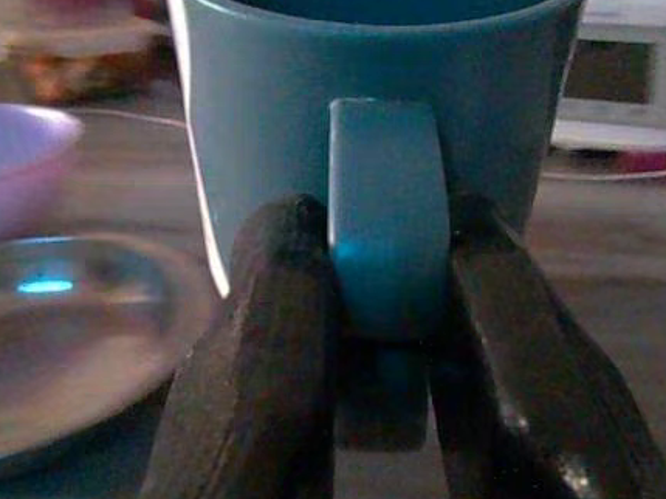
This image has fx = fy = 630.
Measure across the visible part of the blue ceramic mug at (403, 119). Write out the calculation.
Real size ≈ 7.4 cm
Edge pixels: (179, 58), (542, 157)
Apparent size = sqrt((542 - 179)^2 + (157 - 58)^2) = 376 px
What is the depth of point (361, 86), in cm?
9.2
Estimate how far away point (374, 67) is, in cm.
9.0
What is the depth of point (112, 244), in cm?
26.8
